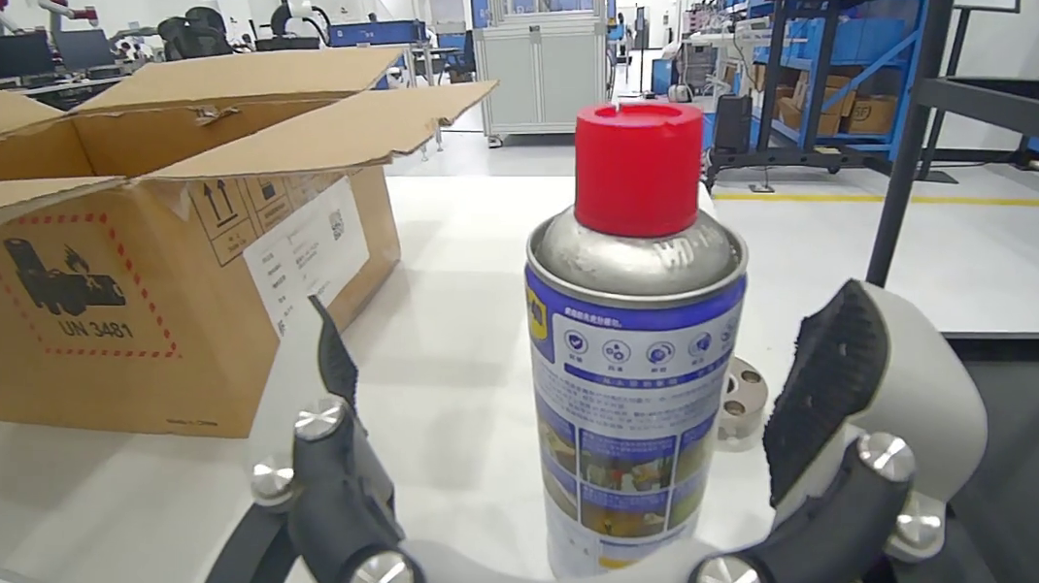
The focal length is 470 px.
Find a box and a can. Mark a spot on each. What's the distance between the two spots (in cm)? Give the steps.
Box: pixel (166, 264), depth ≈ 21.5 cm
Can: pixel (636, 348), depth ≈ 11.5 cm
Offset in the image plane ≈ 20.7 cm
Depth offset = 21.5 - 11.5 = 10.0 cm
Distance = √(offset in the image plane² + depth offset²) = √(20.7² + 10.0²) = 23.0 cm
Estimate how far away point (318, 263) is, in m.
0.327
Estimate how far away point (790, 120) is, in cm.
295.5
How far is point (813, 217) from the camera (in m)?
2.202
